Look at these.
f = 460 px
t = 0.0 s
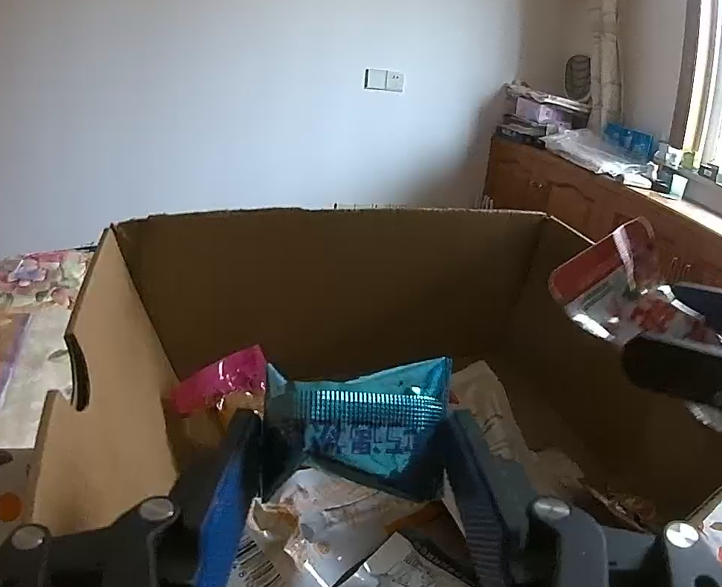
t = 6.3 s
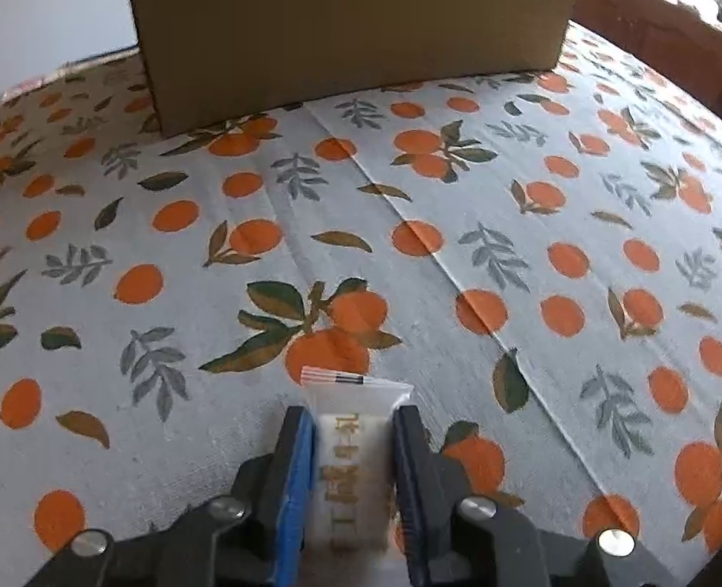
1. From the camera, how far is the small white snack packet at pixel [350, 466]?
111 millimeters.
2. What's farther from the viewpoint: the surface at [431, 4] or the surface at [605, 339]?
The surface at [431, 4].
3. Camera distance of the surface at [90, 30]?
1396 millimeters.
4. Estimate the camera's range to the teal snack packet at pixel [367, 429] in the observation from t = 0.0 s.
106 millimeters.
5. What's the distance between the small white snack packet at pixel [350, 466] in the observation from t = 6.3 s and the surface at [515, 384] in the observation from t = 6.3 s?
64 millimeters.
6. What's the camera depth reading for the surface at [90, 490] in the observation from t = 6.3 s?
111 millimeters.
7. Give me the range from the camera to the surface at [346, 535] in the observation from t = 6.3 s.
103 millimeters.
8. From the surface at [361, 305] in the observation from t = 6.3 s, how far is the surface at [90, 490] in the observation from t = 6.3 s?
111 millimeters.
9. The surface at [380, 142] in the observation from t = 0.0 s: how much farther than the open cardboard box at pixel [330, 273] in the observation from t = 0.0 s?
1606 millimeters.
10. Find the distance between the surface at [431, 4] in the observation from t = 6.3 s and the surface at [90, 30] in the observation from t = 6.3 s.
1867 millimeters.
